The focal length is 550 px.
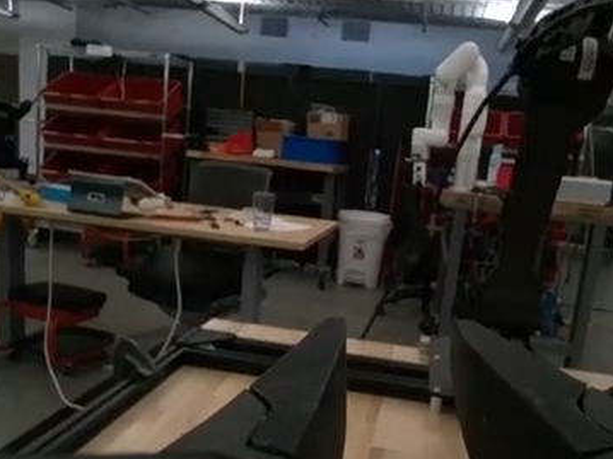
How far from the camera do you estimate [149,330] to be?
118.92 inches

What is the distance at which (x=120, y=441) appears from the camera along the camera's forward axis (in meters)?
0.511

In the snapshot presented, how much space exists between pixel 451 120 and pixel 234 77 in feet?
9.191

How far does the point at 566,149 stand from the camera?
0.491 meters

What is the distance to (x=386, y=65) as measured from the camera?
4985mm

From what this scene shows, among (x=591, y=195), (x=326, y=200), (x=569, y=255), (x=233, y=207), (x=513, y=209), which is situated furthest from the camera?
(x=326, y=200)

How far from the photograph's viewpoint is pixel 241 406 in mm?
70

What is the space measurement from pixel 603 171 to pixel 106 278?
4309 mm

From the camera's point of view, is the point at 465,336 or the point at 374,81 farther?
the point at 374,81

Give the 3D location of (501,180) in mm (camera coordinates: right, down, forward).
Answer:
(961, -245, 2671)

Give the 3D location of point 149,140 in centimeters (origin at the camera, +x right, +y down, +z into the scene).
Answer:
(-109.2, -61.8, 399.4)

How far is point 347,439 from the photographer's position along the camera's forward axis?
53.5 centimetres

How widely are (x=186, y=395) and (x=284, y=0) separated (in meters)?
4.943

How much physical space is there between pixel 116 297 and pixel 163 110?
54.32 inches

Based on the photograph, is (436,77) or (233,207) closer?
(436,77)

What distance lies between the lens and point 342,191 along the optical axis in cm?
444.7

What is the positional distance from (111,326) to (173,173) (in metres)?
1.370

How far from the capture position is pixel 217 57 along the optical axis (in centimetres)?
517.7

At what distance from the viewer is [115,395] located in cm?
57.1

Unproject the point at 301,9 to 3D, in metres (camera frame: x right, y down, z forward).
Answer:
(-0.037, -1.963, 5.032)

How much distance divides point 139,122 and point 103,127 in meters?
0.258

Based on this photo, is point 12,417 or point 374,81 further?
point 374,81

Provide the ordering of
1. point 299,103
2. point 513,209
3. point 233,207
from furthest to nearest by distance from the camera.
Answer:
point 299,103
point 233,207
point 513,209
